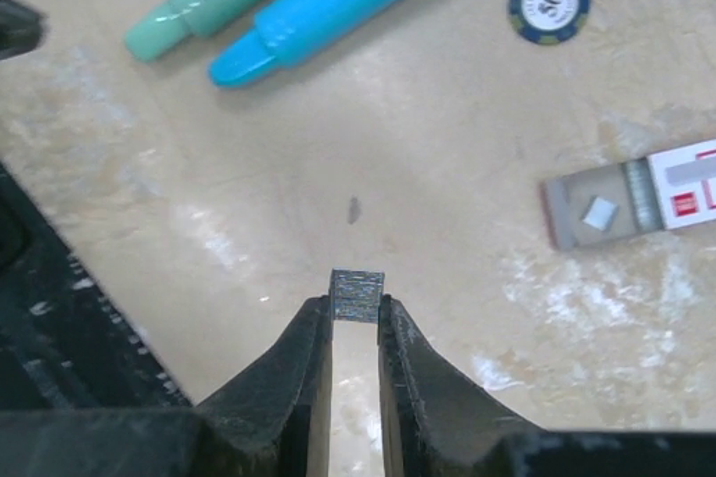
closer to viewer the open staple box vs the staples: The staples
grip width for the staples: 12 millimeters
